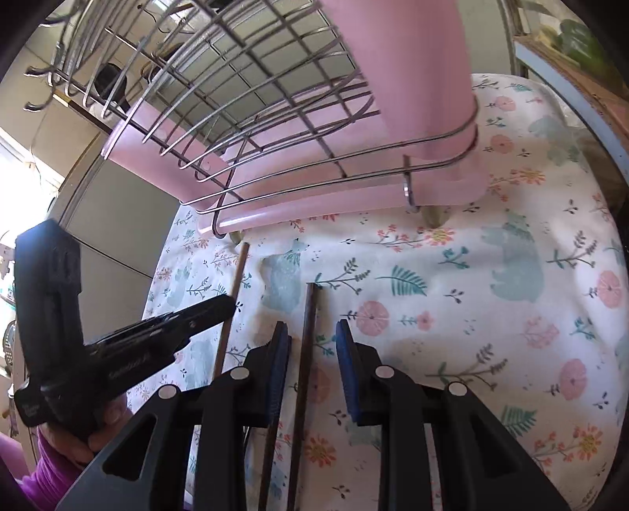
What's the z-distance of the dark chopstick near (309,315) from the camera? ~6.2 in.
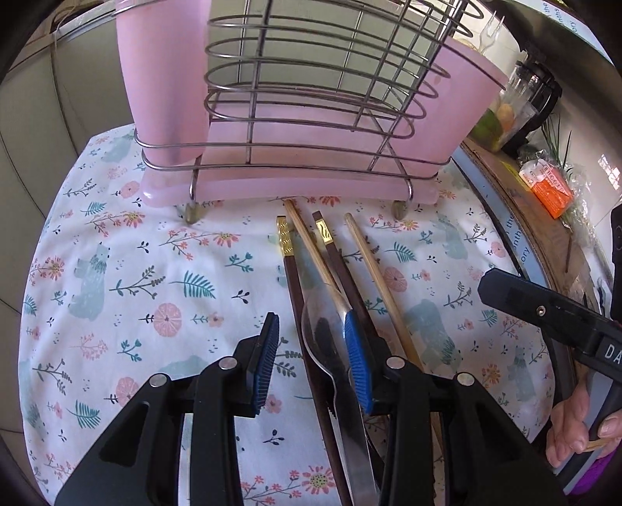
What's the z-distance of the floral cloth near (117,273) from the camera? ~5.1 in.
